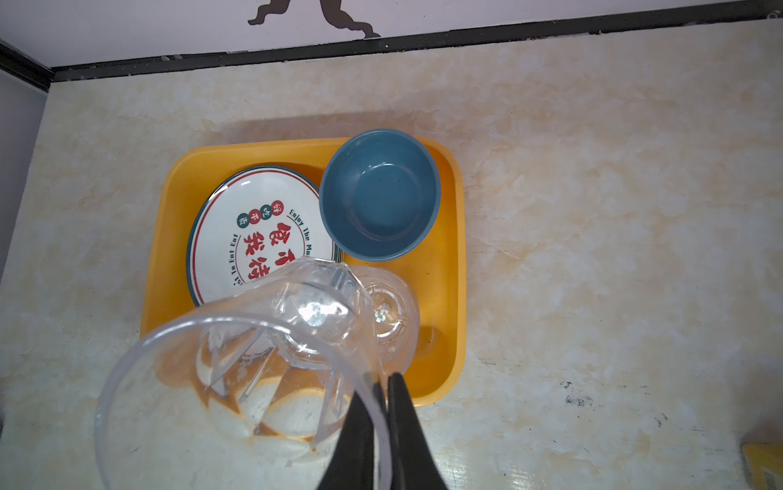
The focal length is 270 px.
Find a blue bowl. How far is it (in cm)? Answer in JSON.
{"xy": [381, 179], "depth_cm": 28.9}
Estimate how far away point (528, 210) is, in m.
0.328
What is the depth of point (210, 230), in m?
0.353
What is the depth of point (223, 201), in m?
0.354
